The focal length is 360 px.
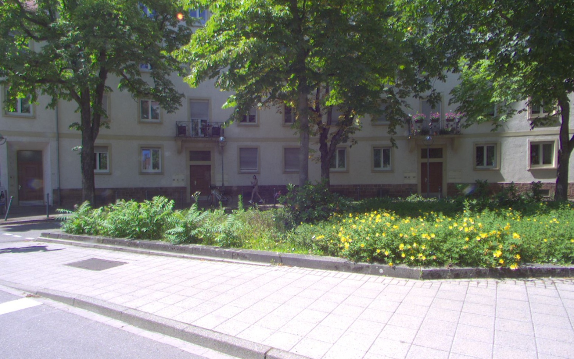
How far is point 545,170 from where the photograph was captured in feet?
74.1

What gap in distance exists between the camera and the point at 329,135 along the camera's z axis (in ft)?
80.6

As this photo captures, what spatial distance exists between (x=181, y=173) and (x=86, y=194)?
6215 millimetres

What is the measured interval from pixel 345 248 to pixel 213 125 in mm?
19107

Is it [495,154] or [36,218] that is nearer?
[36,218]

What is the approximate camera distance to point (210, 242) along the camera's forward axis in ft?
24.2

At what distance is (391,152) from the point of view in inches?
968

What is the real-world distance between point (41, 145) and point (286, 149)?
14647 millimetres

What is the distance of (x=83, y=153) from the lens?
17.5 metres

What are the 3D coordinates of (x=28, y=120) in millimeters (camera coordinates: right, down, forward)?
(-14235, -3121, 19313)

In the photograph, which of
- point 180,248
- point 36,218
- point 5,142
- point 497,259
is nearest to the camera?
point 497,259

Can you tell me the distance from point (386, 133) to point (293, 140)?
6191mm

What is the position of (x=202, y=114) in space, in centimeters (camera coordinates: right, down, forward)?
(-554, -407, 2337)

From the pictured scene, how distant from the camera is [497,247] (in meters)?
4.93

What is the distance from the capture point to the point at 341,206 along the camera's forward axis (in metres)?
7.88

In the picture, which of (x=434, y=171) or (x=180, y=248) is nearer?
(x=180, y=248)

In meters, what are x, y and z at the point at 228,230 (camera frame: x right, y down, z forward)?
(-1.20, 1.01, 7.33)

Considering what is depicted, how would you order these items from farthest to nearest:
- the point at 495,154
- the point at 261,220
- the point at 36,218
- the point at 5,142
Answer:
the point at 495,154 > the point at 5,142 > the point at 36,218 > the point at 261,220

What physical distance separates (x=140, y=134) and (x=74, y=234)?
1389 cm

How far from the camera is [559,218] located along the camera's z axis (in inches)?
245

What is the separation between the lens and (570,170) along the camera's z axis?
22.1 metres

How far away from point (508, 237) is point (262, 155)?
64.4 feet

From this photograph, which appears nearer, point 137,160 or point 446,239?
point 446,239
